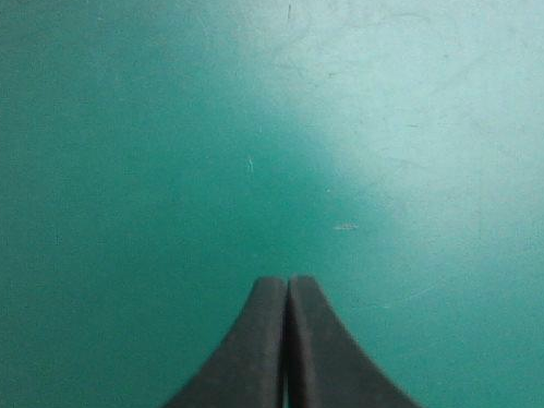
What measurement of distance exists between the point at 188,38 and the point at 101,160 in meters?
0.06

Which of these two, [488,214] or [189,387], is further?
[488,214]

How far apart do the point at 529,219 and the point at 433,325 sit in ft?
0.20

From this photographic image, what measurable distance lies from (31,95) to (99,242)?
70 millimetres

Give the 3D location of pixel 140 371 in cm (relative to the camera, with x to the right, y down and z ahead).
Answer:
(-5.8, 7.4, 24.7)

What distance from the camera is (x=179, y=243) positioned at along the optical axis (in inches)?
9.38

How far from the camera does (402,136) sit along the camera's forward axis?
229 mm

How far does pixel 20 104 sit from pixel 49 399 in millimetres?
131

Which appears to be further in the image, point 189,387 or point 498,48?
point 498,48

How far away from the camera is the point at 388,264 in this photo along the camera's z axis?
23.5cm

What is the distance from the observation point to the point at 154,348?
24.5 centimetres

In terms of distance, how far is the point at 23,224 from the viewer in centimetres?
24.0

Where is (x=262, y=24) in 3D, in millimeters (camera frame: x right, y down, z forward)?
(-4, -76, 225)

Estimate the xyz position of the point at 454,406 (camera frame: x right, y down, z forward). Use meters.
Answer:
(0.080, 0.089, 0.242)

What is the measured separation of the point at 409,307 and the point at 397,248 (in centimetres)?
2.7

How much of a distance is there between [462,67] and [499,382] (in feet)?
0.45

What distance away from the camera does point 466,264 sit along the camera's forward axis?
9.22 inches

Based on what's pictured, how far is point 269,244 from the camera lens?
0.24 meters

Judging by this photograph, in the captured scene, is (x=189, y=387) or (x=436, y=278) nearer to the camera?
(x=189, y=387)

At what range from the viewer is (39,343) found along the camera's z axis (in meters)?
0.25

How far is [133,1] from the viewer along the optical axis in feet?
0.74
